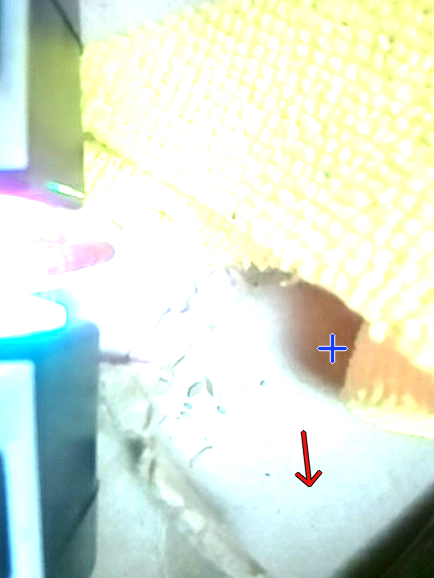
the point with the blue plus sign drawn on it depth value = 75 mm
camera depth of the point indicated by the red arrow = 77 mm
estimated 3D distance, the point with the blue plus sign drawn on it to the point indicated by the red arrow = 24 mm
